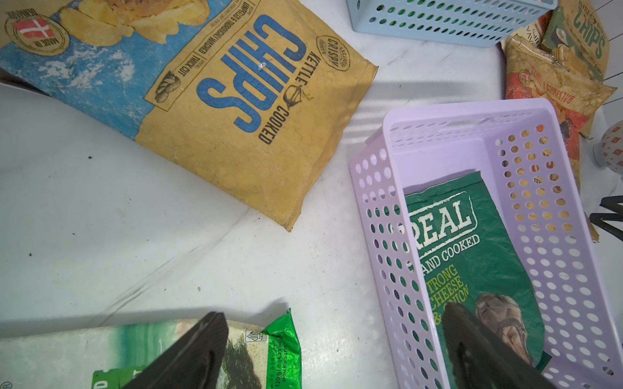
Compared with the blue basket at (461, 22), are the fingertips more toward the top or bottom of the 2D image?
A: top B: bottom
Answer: B
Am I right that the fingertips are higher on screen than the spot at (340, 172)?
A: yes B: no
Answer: B
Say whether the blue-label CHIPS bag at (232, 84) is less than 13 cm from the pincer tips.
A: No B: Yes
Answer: A
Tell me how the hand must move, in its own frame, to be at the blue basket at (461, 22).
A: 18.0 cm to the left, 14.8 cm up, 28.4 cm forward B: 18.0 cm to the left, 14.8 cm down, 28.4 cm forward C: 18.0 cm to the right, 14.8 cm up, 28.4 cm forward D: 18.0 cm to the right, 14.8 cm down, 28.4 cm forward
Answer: C
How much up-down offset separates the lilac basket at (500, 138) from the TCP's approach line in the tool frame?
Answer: 1.8 cm up
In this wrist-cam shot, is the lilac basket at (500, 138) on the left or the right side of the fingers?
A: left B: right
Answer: B
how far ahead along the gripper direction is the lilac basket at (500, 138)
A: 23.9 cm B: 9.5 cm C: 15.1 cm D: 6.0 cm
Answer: A
